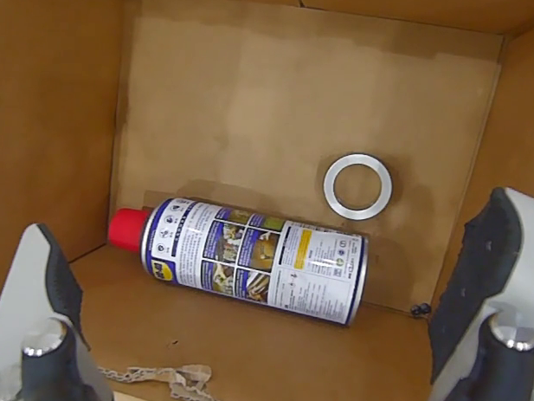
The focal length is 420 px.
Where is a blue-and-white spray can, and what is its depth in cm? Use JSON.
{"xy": [252, 260], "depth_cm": 27.9}
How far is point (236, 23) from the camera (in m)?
0.313
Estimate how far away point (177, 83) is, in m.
0.330
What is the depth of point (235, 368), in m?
0.234
